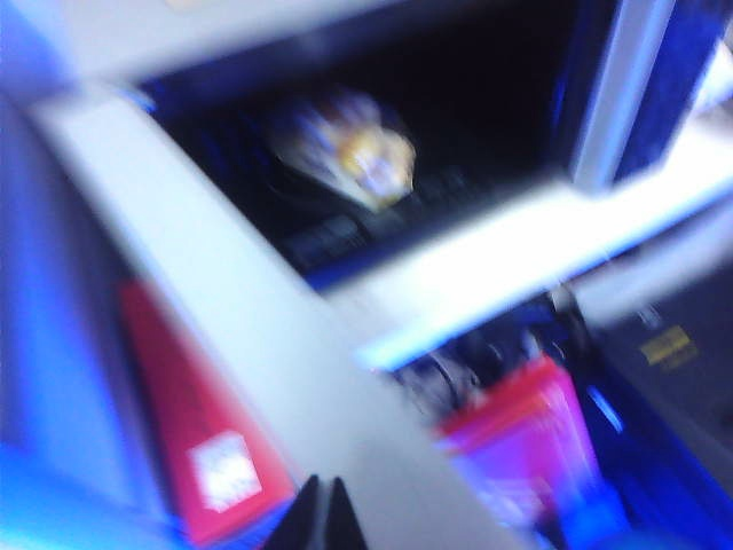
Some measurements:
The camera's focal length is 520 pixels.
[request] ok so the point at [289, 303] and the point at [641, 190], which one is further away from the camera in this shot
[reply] point at [641, 190]
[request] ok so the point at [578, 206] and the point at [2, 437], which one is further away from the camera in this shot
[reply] point at [578, 206]
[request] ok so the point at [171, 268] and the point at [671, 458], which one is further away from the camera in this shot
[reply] point at [671, 458]
